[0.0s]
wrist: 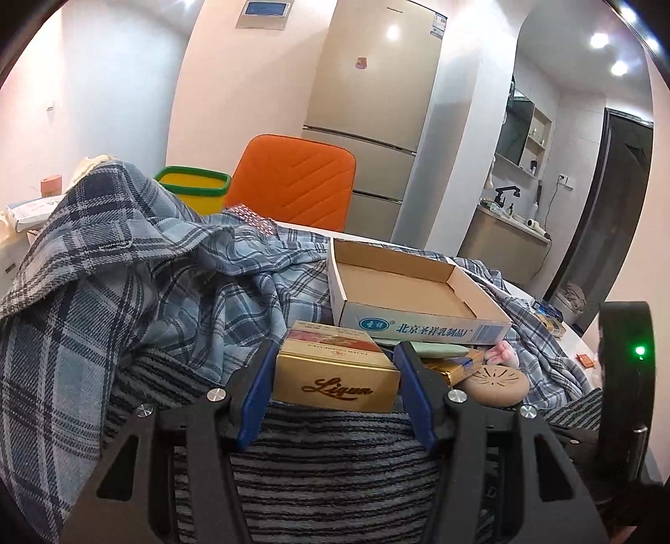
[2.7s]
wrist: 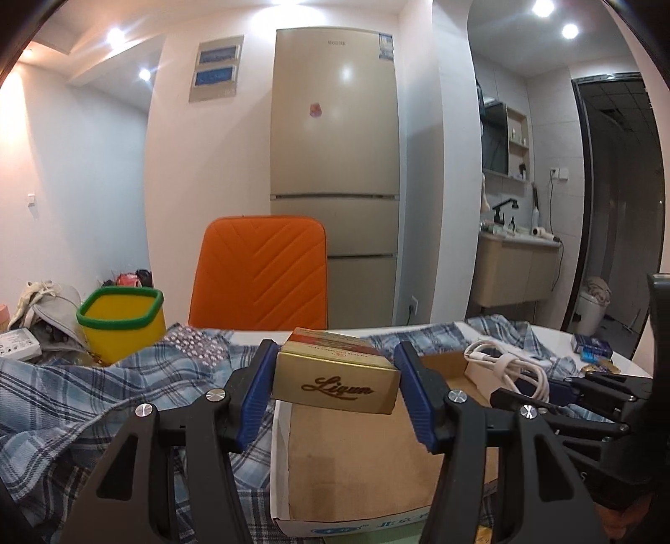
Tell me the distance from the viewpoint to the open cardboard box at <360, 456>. 0.191 m, roughly.
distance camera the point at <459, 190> 1.087 m from the camera.
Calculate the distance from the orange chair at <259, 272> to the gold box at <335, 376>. It's about 0.524 m.
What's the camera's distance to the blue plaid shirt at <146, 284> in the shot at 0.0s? The blue plaid shirt at <146, 284> in the shot at 0.0s sits about 0.129 m away.
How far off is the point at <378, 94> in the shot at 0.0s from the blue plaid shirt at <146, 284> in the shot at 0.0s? That's roughly 1.140 m.
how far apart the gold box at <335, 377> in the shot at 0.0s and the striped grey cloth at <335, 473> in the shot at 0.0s They're about 0.065 m apart.
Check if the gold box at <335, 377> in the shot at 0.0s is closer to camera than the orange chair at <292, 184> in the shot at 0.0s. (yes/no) yes
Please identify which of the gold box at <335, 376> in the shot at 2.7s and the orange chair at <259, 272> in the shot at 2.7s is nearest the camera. The gold box is the nearer one.
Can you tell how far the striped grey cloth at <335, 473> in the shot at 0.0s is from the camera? The depth is 0.111 m.
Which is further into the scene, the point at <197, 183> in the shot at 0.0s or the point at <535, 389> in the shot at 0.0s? the point at <197, 183> in the shot at 0.0s
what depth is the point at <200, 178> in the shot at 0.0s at The point at <200, 178> in the shot at 0.0s sits about 0.406 m away.
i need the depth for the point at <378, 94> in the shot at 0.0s That's 0.883 m.
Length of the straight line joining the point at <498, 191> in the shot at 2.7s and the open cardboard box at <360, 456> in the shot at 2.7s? Close to 1.982 m.
